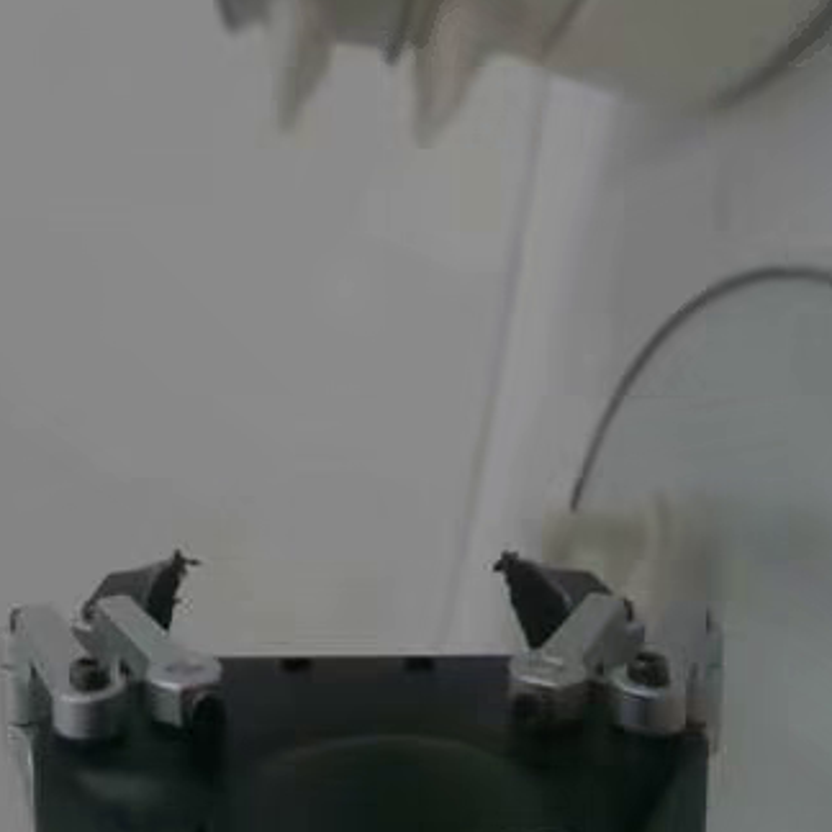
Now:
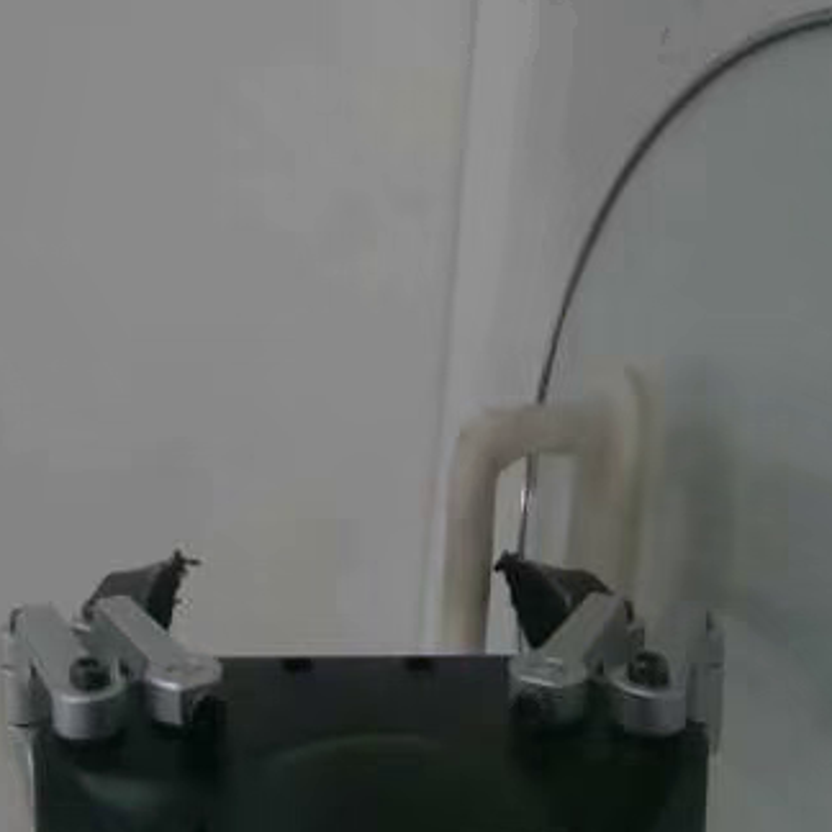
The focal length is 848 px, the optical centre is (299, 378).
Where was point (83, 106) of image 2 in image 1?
[188, 207]
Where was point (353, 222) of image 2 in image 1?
[406, 325]
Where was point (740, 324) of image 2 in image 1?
[725, 465]
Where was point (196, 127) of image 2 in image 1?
[281, 233]
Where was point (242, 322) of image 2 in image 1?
[303, 401]
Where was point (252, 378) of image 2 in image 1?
[307, 451]
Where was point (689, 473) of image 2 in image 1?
[681, 571]
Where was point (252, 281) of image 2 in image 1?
[316, 367]
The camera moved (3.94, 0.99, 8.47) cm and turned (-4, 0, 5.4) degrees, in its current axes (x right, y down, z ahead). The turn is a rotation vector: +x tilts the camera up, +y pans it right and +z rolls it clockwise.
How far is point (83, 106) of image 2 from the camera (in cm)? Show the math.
Match in image 1: (188, 207)
Lens distortion: small
Corrected for the turn = (188, 207) rotated by (4, 0, -5.4) degrees = (168, 156)
Disparity in x = 168 - 83 = 85 px
Pixels from centre = 168 - 299 = -131 px
Depth = (focal length * move right - pixels from centre * move ahead) / disparity = (848 * 3.94 - (-131) * 8.47) / 85 = (3341.12 - (-1109.57)) / 85 = 4450.69 / 85 = 52.4 cm
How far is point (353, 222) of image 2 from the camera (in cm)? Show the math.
Match in image 1: (406, 325)
Lens distortion: small
Corrected for the turn = (406, 325) rotated by (4, 0, -5.4) degrees = (398, 255)
Disparity in x = 398 - 353 = 45 px
Pixels from centre = 398 - 299 = 99 px
Depth = (focal length * move right - pixels from centre * move ahead) / disparity = (848 * 3.94 - 99 * 8.47) / 45 = (3341.12 - 838.53) / 45 = 2502.59 / 45 = 55.6 cm
